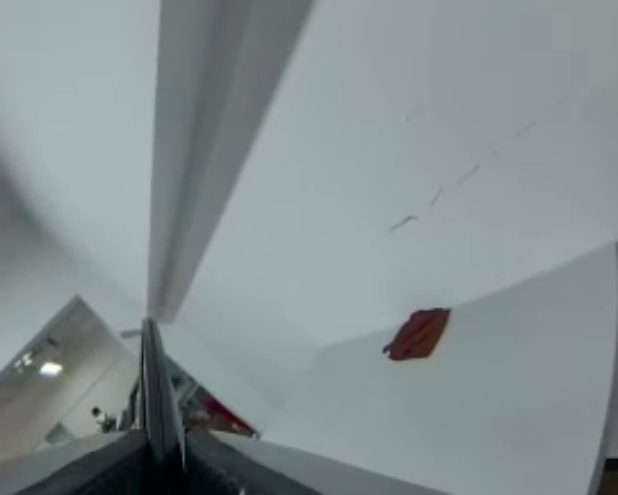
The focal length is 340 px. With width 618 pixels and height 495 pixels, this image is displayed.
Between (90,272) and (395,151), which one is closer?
(395,151)

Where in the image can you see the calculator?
[147,402]

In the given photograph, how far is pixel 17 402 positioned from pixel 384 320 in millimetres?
5659

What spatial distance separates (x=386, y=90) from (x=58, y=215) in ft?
5.29

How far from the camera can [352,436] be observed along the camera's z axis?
0.71 m

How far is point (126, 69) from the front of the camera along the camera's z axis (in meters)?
0.47

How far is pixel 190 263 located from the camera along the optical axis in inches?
50.91

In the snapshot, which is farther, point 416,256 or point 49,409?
point 49,409

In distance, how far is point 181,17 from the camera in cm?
40.9

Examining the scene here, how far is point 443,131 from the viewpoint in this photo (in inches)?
19.54

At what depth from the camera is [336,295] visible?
0.94 meters

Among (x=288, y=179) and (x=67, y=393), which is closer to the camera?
(x=288, y=179)

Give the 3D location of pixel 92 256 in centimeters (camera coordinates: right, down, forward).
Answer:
(-113.0, 4.3, 158.3)

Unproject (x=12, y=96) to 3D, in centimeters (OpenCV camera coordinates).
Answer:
(-81.5, -47.8, 70.8)

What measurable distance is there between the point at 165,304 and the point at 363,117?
175.3cm

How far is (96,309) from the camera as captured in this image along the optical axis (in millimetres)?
1994

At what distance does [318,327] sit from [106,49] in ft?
3.13

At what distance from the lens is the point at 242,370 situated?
208.1 cm
